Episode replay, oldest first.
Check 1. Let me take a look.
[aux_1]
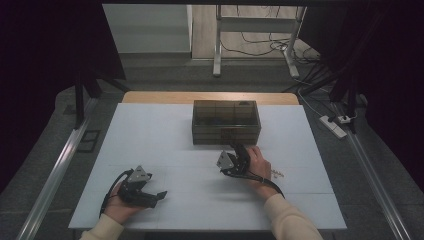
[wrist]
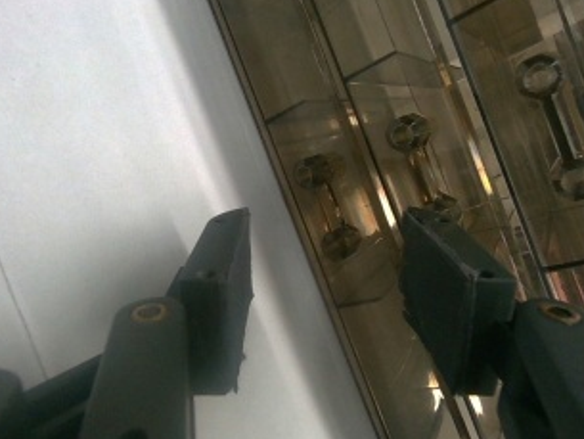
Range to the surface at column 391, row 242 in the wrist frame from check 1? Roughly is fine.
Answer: 0.12 m from the camera.
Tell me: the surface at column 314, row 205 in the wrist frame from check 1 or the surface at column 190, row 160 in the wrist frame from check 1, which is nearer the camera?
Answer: The surface at column 190, row 160 in the wrist frame from check 1, it seems.
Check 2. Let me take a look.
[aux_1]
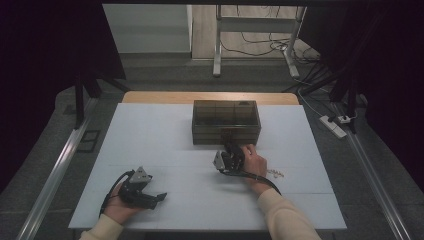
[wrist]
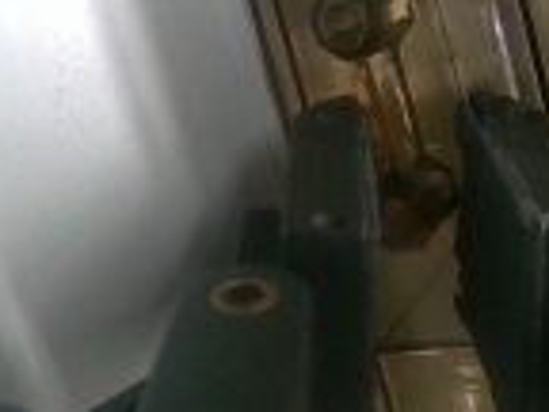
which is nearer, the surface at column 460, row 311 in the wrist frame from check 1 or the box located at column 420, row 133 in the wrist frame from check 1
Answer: I'd say the surface at column 460, row 311 in the wrist frame from check 1.
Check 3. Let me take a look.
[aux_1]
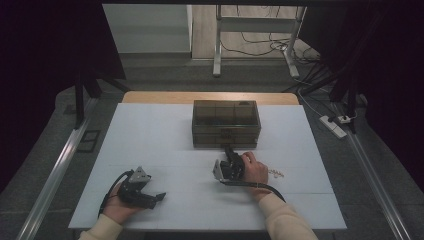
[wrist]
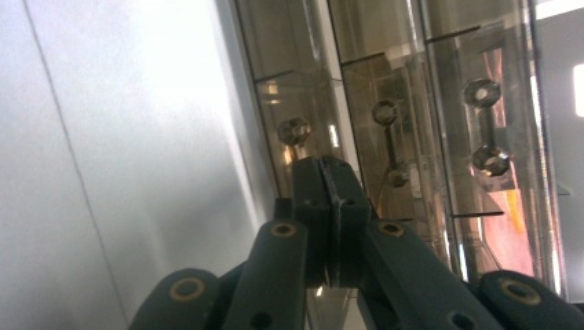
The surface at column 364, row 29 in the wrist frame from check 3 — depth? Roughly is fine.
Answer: I'd say 0.10 m.
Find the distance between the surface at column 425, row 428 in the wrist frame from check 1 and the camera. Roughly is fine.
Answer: It's about 0.14 m away.
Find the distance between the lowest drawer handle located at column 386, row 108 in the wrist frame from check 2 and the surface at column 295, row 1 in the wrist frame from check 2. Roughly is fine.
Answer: Approximately 0.02 m.
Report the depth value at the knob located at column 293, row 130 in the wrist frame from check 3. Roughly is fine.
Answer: Estimated at 0.10 m.
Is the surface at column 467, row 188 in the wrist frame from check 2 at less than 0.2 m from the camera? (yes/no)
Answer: Yes.
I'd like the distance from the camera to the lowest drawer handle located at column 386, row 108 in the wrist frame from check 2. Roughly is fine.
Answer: Estimated at 0.09 m.
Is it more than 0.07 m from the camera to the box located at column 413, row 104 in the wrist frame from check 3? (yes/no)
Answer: Yes.
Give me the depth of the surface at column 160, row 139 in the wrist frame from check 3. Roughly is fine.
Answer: Close to 0.08 m.
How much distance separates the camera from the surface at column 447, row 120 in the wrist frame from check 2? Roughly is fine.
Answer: Depth: 0.09 m.
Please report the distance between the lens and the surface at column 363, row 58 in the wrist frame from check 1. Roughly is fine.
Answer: Close to 0.12 m.
